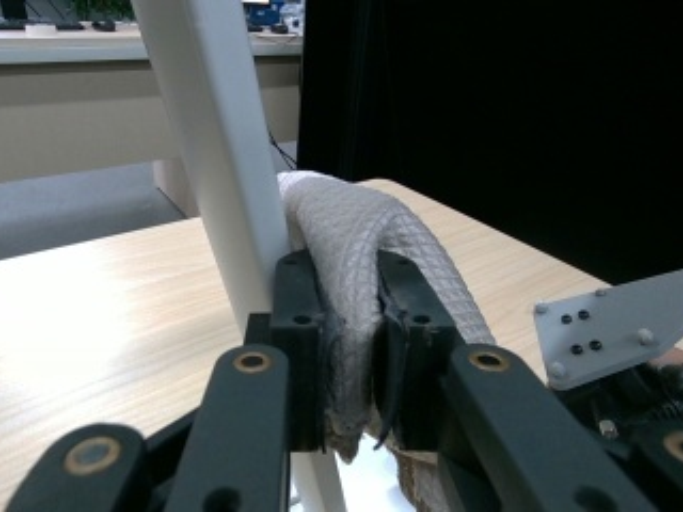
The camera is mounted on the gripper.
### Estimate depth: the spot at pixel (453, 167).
142.5 cm.

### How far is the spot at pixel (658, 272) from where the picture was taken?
108.5 cm.

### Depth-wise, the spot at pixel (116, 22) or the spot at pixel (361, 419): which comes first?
The spot at pixel (361, 419).

